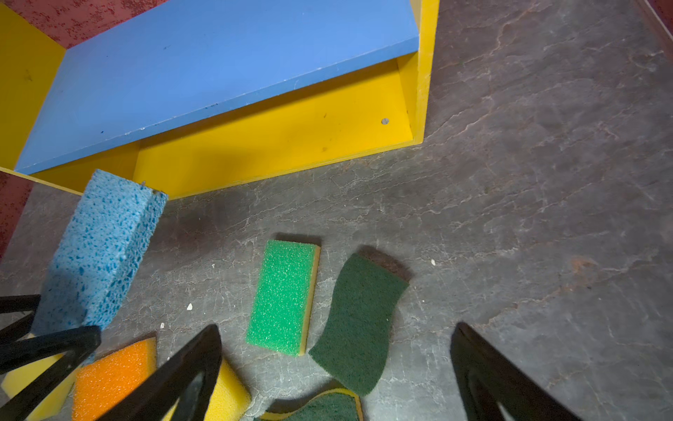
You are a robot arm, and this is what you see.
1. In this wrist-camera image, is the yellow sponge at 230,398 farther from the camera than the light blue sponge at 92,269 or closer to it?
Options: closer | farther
farther
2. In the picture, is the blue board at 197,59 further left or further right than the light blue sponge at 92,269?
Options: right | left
right
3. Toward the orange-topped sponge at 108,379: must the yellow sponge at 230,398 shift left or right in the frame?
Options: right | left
left
